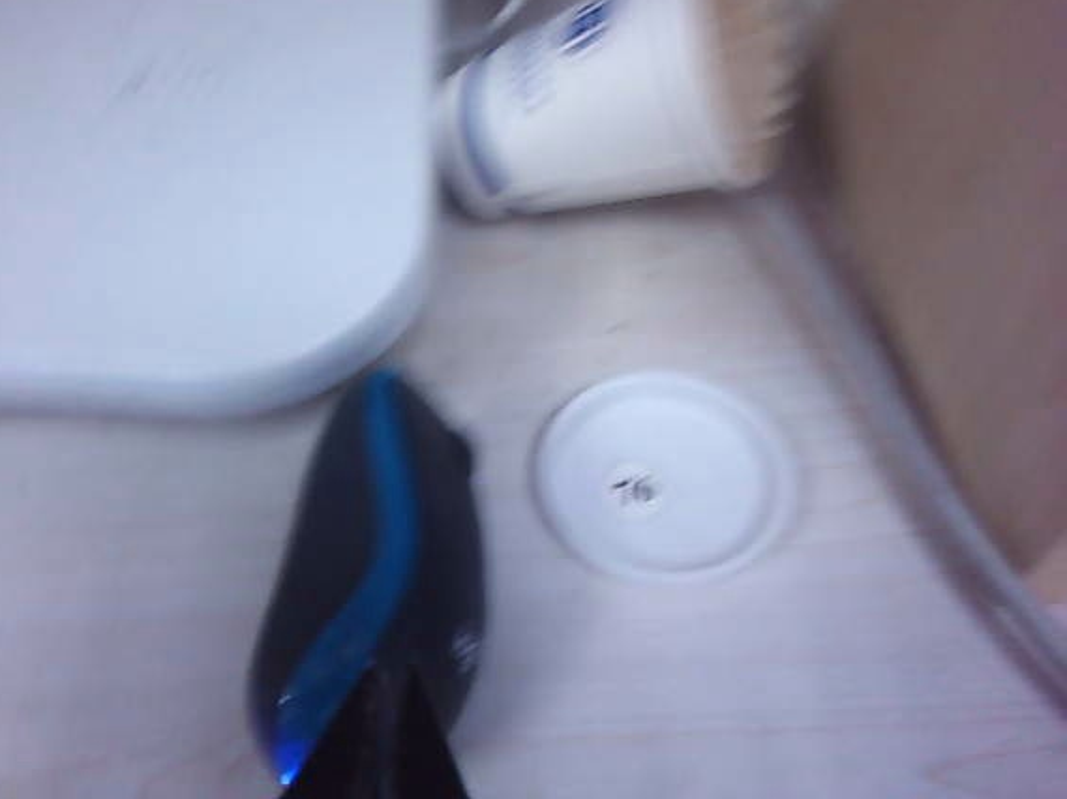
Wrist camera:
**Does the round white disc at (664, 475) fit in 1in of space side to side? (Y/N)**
N

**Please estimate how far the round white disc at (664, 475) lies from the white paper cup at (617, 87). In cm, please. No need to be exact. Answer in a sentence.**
Going straight from the round white disc at (664, 475) to the white paper cup at (617, 87) covers 11cm.

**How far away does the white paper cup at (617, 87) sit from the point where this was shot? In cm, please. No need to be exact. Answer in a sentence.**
The white paper cup at (617, 87) appears at a camera distance of 25cm.

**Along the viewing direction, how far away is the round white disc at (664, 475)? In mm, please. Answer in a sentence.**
Seen from the camera, the round white disc at (664, 475) lies at a depth of 241mm.

